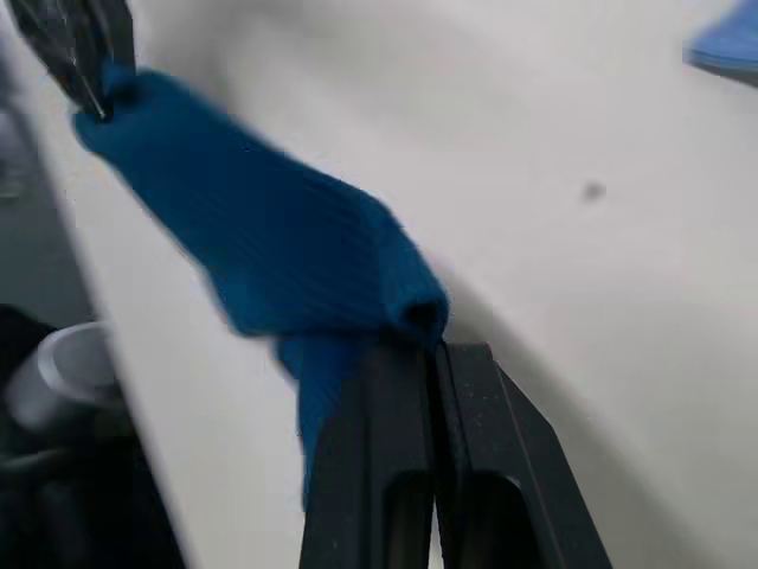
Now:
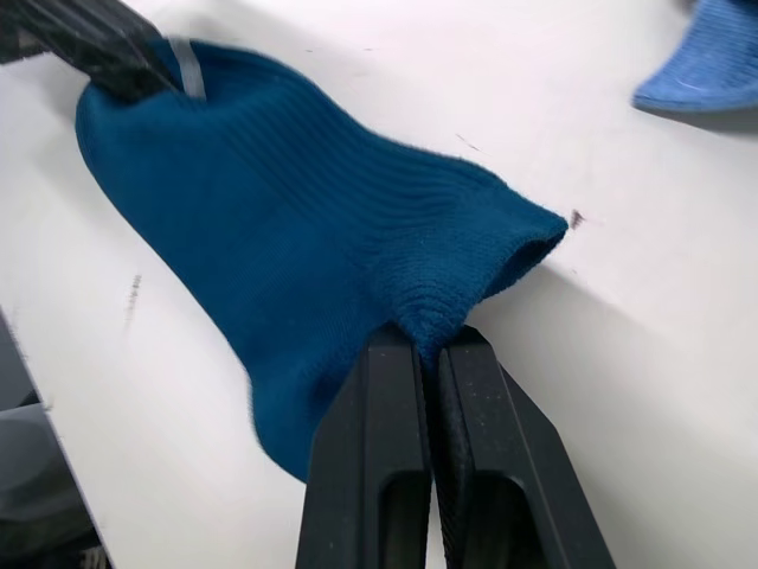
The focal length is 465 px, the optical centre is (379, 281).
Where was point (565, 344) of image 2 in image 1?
[574, 325]
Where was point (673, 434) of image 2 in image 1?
[665, 425]
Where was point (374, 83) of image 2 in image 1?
[427, 34]
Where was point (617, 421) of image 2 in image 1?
[611, 405]
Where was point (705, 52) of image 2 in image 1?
out of view
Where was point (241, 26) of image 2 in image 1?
out of view
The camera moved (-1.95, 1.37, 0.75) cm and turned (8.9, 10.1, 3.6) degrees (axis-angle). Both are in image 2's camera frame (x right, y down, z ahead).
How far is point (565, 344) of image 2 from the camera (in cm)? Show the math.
Match in image 1: (574, 325)
Lens distortion: small
Corrected for the turn = (574, 325) rotated by (-8.9, -10.1, -3.6) degrees = (491, 385)
Shift in x = 491 - 565 = -74 px
Pixels from centre = 491 - 379 = 112 px
Depth = (focal length · move right - pixels from centre · move ahead) / shift = (465 · (-1.95) - 112 · 0.75) / (-74) = (-906.75 - 84) / (-74) = -990.75 / (-74) = 13.4 cm
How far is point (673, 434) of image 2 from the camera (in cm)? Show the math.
Match in image 1: (665, 425)
Lens distortion: small
Corrected for the turn = (665, 425) rotated by (-8.9, -10.1, -3.6) degrees = (584, 476)
Shift in x = 584 - 673 = -89 px
Pixels from centre = 584 - 379 = 205 px
Depth = (focal length · move right - pixels from centre · move ahead) / shift = (465 · (-1.95) - 205 · 0.75) / (-89) = (-906.75 - 153.75) / (-89) = -1060.5 / (-89) = 11.9 cm
